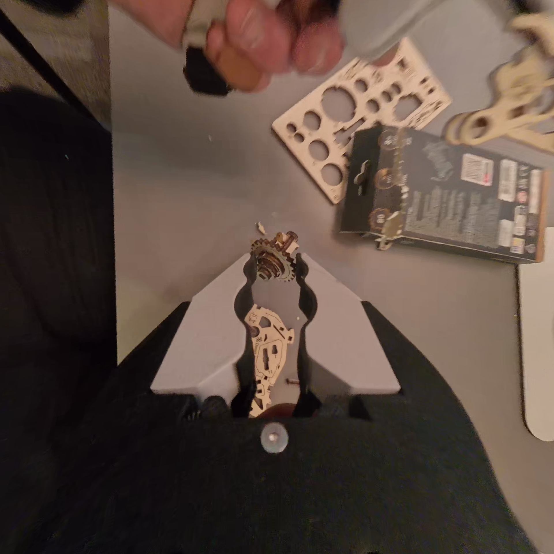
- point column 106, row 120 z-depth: 80 cm
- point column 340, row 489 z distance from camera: 4 cm
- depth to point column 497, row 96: 10 cm
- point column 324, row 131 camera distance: 21 cm
